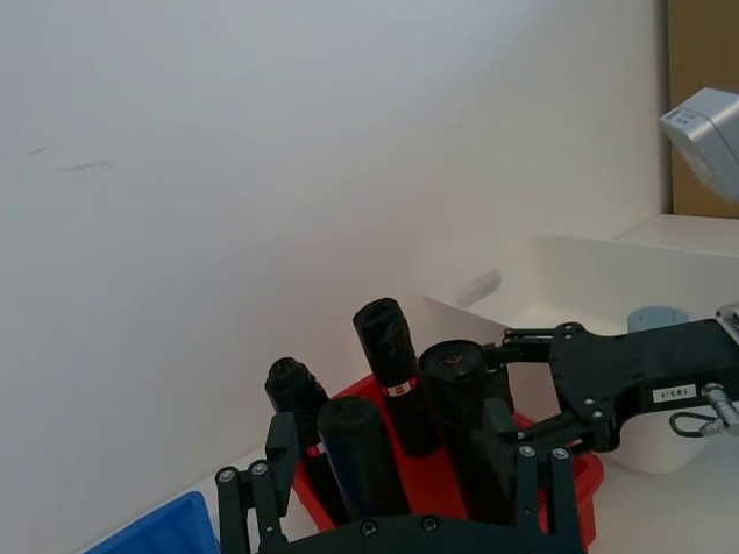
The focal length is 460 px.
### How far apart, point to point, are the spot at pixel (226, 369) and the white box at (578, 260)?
approximately 0.436 meters

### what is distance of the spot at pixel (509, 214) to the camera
approximately 0.668 meters

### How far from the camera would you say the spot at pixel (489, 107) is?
approximately 0.614 meters

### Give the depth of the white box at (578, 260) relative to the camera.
approximately 0.559 meters

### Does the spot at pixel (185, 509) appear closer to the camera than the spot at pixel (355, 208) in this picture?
yes

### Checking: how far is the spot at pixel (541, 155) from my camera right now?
approximately 0.676 meters

